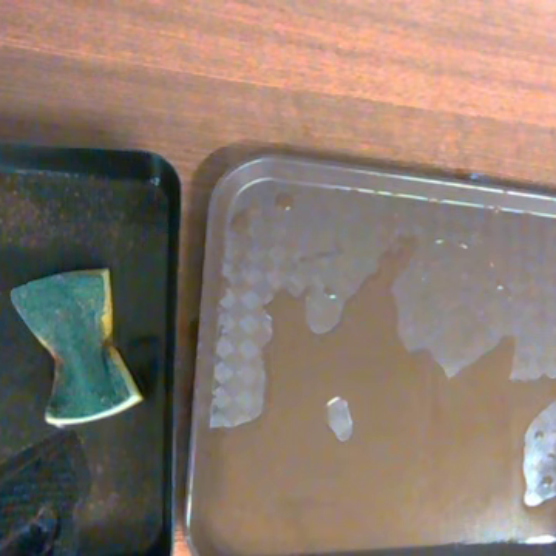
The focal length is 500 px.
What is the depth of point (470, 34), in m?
0.447
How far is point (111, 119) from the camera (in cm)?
35.8
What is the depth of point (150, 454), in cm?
33.9
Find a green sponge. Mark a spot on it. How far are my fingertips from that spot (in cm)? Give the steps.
Where the fingertips would meet: pixel (332, 457), depth ≈ 9.5 cm
Green sponge: pixel (62, 303), depth ≈ 30.6 cm
Ahead = object depth - fingertip depth = 30.6 - 9.5 = 21.1 cm
Right of the fingertips ≈ -16.8 cm
Down from the fingertips ≈ -1.9 cm
Total distance = √(ahead² + right² + down²) = √(21.1² + (-16.8)² + (-1.9)²) = 27.0 cm
